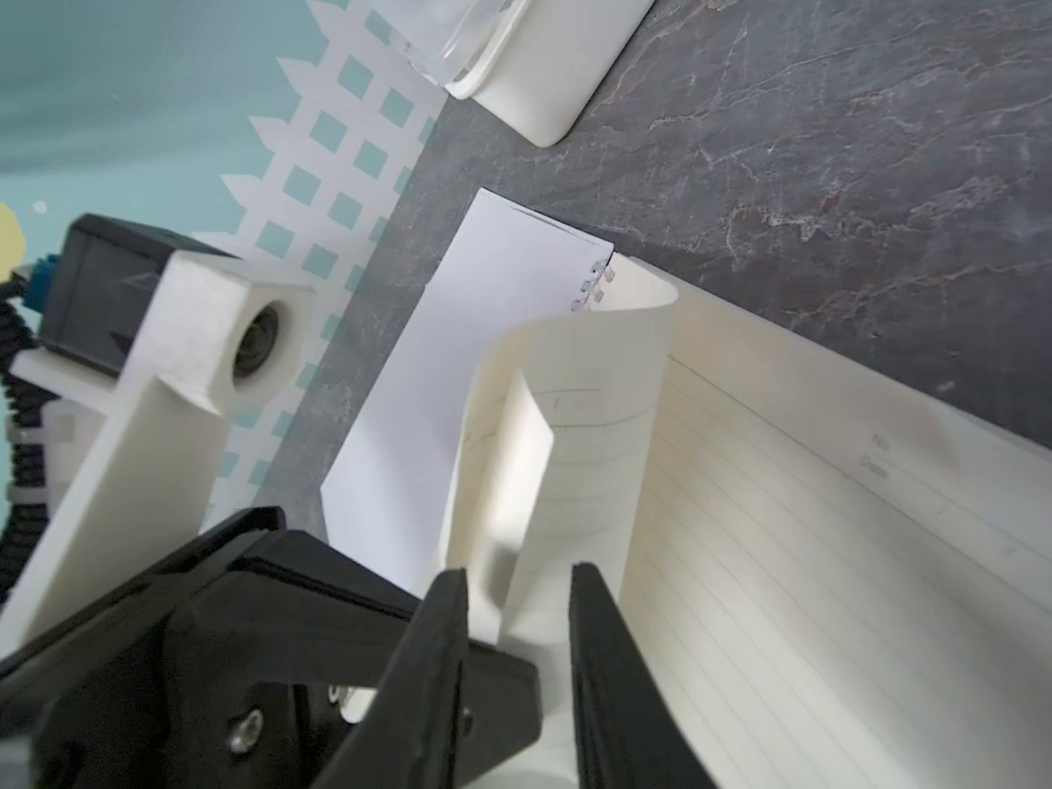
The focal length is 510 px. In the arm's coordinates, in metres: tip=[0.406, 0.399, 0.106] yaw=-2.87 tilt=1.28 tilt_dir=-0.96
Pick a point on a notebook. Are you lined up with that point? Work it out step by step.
Notebook: pixel (907, 605)
Spot straight below the gripper: (754, 660)
Gap right in the image ≈ 0.041 m
Gap up in the image ≈ 0.007 m
Image right, in the arm's axes = (cos(yaw), sin(yaw)) = (cos(-2.87), sin(-2.87)) = (-0.963, -0.268)
Image up, in the arm's axes = (-sin(yaw), cos(yaw)) = (0.268, -0.963)
Move = gap right × image right + gap up × image up = 0.041 × (-0.963, -0.268) + 0.007 × (0.268, -0.963) = (-0.038, -0.018) m
New position = tip + move = (0.406, 0.399) + (-0.038, -0.018) = (0.368, 0.381) m
Distance to move = √((-0.038)² + (-0.018)²) = 0.042 m
Lined up (within 0.02 m)? 0.042 ≥ 0.02, so no
